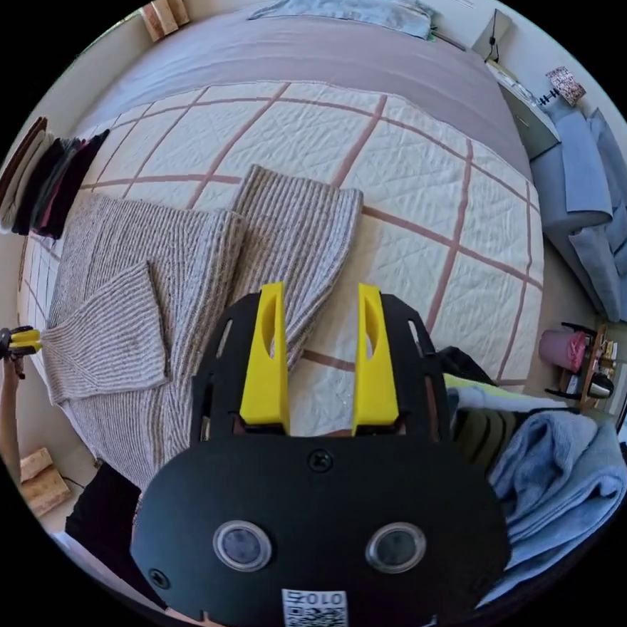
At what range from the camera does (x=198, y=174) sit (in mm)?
177

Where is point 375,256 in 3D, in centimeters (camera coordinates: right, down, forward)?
(5.7, -5.3, 17.5)

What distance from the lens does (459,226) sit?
17.1 cm

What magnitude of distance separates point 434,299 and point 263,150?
0.795 feet

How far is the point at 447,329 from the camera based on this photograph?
0.568 feet

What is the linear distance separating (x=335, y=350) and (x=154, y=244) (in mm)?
235

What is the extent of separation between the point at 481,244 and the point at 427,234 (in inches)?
2.92

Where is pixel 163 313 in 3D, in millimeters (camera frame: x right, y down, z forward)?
(-169, 0, 190)

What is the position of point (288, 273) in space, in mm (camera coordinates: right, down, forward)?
(-23, -36, 179)

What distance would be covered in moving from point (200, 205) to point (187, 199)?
0.080 feet

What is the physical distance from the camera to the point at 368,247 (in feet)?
0.575

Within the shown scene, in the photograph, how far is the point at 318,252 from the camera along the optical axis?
173 millimetres

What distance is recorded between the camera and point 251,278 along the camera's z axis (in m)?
0.184

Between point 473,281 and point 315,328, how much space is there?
0.576 feet

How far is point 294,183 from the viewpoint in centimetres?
17.0

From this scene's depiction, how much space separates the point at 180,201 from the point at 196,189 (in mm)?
23

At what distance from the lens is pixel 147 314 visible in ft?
0.612

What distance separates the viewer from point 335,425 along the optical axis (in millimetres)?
182
